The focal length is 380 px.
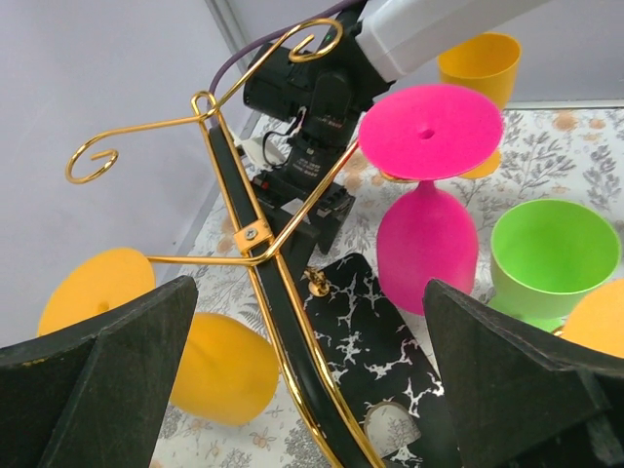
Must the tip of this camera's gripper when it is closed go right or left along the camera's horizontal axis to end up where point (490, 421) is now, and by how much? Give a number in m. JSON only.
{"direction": "right", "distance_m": 0.048}

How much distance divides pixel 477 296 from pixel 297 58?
0.322 metres

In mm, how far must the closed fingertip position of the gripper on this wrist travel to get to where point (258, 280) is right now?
58

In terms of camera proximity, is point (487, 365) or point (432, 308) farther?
point (432, 308)

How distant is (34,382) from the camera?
0.065 meters

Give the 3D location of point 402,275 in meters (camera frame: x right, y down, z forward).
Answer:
(0.067, 0.027, 0.288)

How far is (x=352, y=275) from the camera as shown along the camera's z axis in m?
0.479

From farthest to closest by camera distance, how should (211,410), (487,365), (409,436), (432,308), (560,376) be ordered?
1. (409,436)
2. (211,410)
3. (432,308)
4. (487,365)
5. (560,376)

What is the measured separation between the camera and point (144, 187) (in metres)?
0.559

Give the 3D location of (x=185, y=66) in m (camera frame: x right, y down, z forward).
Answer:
(-0.207, -0.278, 0.605)

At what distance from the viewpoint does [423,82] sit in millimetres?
644

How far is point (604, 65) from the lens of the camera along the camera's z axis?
0.535 metres

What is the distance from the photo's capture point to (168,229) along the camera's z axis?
612mm

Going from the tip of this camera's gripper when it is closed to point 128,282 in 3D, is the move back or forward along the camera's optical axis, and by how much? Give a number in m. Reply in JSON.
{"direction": "forward", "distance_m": 0.061}

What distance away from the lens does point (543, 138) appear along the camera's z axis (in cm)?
52.5

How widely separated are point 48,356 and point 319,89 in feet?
1.019

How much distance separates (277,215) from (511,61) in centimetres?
30.7

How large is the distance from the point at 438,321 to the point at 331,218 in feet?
1.208

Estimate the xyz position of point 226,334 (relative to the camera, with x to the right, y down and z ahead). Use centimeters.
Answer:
(-6.4, 7.0, 27.6)

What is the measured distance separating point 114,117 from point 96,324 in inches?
19.44

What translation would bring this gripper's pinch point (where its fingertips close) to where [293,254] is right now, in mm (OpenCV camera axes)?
(-19, -2, 266)

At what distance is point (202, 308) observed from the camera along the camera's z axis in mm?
543

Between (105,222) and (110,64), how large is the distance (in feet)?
0.676

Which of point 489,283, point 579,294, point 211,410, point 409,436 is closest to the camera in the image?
point 579,294

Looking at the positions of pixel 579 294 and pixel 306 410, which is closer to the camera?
pixel 306 410

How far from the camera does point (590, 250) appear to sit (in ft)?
0.949

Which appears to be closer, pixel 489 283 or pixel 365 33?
pixel 365 33
